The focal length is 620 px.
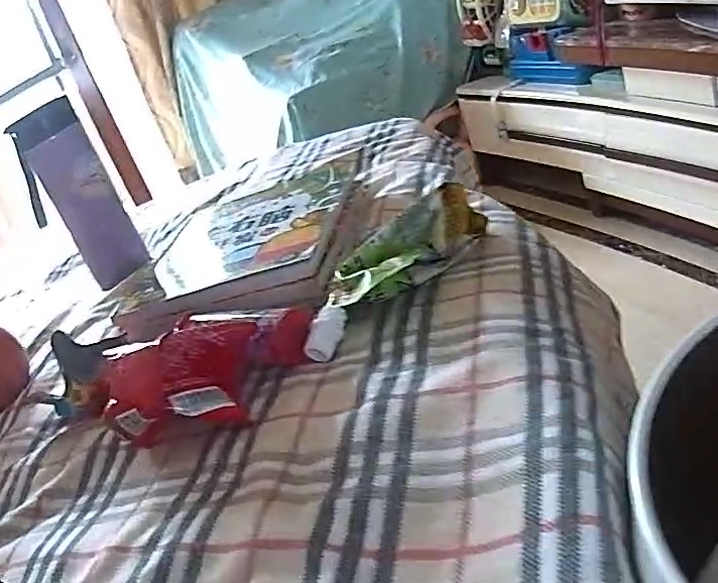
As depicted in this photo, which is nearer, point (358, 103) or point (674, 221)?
point (674, 221)

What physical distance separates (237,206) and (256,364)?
0.754 feet

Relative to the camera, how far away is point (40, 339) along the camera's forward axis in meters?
0.531

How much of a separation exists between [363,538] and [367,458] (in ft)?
0.126

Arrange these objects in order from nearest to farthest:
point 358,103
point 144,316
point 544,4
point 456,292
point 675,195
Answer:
1. point 456,292
2. point 144,316
3. point 675,195
4. point 544,4
5. point 358,103

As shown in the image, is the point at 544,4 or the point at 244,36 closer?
the point at 544,4

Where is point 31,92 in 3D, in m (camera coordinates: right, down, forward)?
(-2.013, -1.348, 3.390)

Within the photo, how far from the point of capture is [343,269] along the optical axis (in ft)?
1.129

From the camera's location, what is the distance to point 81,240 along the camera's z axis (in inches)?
22.13

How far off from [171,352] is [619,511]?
212 millimetres

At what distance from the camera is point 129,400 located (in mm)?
281

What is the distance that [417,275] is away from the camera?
356mm

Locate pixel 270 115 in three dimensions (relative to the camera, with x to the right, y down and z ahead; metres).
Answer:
(-0.251, -0.517, 1.743)

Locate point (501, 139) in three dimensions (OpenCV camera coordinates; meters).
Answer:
(0.383, -0.427, 1.646)

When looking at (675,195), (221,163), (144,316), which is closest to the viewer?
(144,316)

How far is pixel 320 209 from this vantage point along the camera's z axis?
17.89 inches

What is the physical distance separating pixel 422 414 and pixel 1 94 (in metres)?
4.054

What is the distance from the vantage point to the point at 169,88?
2331mm

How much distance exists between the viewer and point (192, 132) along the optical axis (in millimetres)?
2346

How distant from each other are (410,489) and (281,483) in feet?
0.185

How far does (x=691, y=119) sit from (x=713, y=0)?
1.049ft

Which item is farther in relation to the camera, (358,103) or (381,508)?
(358,103)

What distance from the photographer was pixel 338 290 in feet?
1.103
